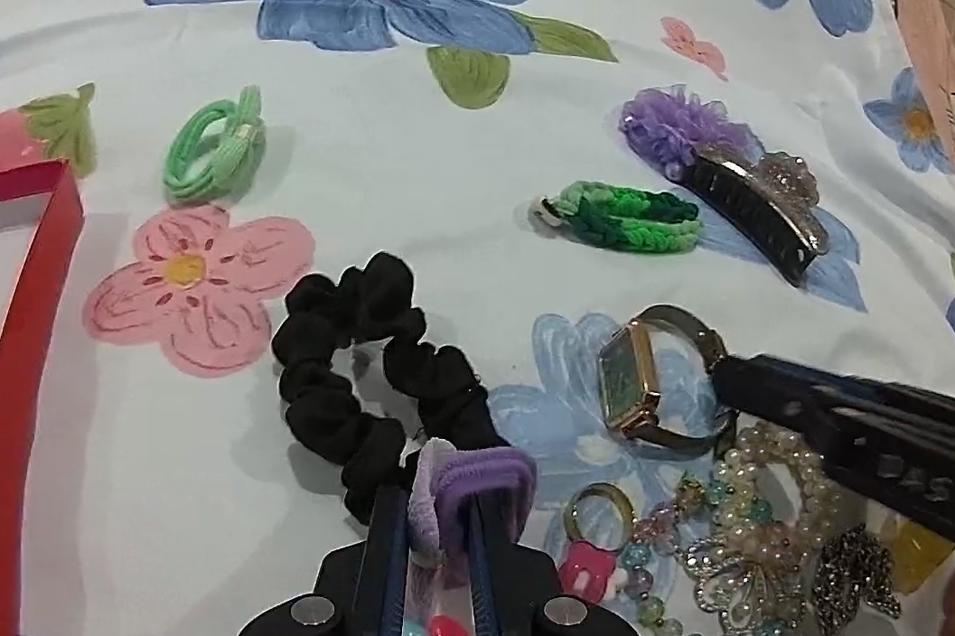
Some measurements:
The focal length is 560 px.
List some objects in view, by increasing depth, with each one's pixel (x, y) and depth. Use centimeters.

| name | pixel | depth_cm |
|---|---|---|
| purple scrunchie | [446, 475] | 11.7 |
| black scrunchie | [323, 413] | 14.2 |
| wristwatch | [630, 388] | 17.5 |
| green hair tie | [219, 141] | 20.1 |
| green hair tie | [599, 214] | 22.1 |
| black hair clip | [772, 201] | 24.7 |

